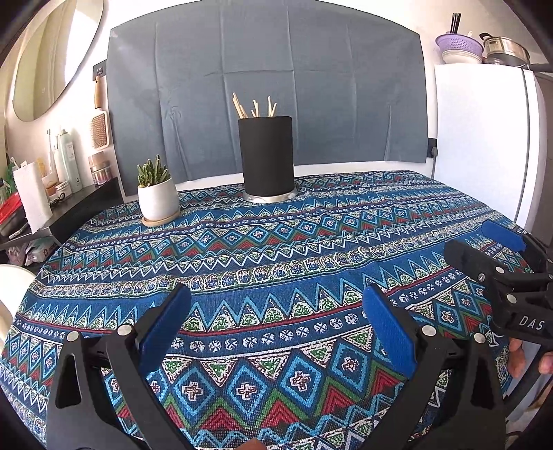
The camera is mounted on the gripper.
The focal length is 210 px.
Measured from the camera, the black cylindrical holder near (266,156) is 37.6 cm away.
From the viewpoint of this photo, the surface at (310,208) is 37.4 cm away.
From where the picture was taken, the grey cloth near (269,87) is about 51.8 cm away.
The front-to-back separation from the patterned tablecloth near (276,242) back to the white pot near (157,194) is 4.7 cm.
The surface at (310,208) and the black cylindrical holder near (266,156) are 12.3 cm apart.
